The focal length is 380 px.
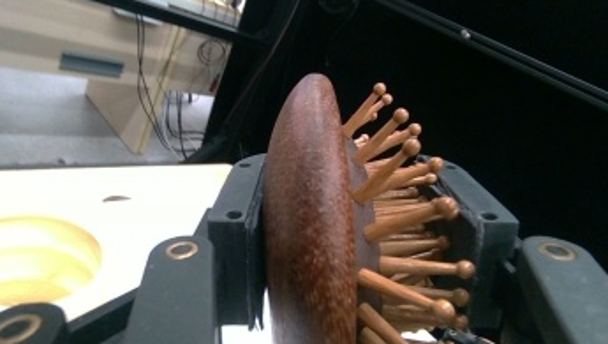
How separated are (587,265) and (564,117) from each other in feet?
3.60

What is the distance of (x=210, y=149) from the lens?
5.049 feet

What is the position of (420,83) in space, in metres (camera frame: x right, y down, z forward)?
(0.378, -0.287, 1.234)

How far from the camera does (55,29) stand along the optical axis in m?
1.21

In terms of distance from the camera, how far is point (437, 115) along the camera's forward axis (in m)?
1.20

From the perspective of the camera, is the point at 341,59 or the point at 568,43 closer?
the point at 568,43

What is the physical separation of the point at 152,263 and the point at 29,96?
2031 mm

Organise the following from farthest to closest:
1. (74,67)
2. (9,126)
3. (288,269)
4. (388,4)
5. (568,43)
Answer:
(9,126)
(74,67)
(388,4)
(568,43)
(288,269)

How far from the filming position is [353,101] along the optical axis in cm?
143.3

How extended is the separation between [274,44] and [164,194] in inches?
39.45

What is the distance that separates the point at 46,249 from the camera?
264mm

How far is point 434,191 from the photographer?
0.333 feet

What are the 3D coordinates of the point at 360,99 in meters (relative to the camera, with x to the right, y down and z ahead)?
(0.208, -0.267, 1.407)

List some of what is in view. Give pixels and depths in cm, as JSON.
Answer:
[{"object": "brush", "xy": [309, 235], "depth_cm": 7.3}, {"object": "wooden bristles", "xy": [406, 217], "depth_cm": 8.7}]

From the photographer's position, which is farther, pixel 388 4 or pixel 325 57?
pixel 325 57

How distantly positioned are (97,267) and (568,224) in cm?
110.6

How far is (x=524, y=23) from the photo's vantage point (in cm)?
101.8

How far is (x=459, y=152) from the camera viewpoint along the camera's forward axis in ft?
3.82
